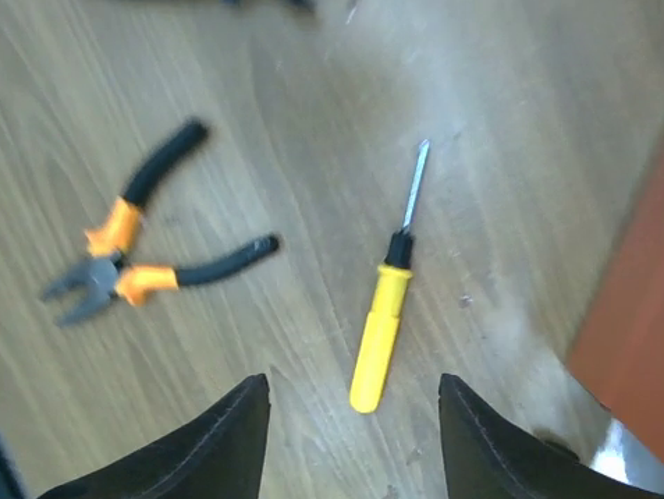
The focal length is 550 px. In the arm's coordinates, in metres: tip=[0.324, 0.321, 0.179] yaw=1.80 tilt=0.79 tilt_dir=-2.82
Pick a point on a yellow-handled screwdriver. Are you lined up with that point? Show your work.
Yellow-handled screwdriver: pixel (383, 333)
Spot straight below the gripper: (388, 328)
Error right in the picture ≈ -0.003 m
Error up in the picture ≈ -0.002 m
Picture right, in the arm's axes = (cos(yaw), sin(yaw)) = (cos(1.80), sin(1.80)) = (-0.227, 0.974)
Picture up, in the arm's axes = (-sin(yaw), cos(yaw)) = (-0.974, -0.227)
Move = error right × picture right + error up × picture up = -0.003 × (-0.227, 0.974) + (-0.002) × (-0.974, -0.227) = (0.003, -0.002) m
New position = tip + move = (0.324, 0.321) + (0.003, -0.002) = (0.327, 0.319) m
Length of the move = √(0.003² + (-0.002)²) = 0.004 m
Lined up (within 0.02 m)? 0.004 < 0.02, so yes
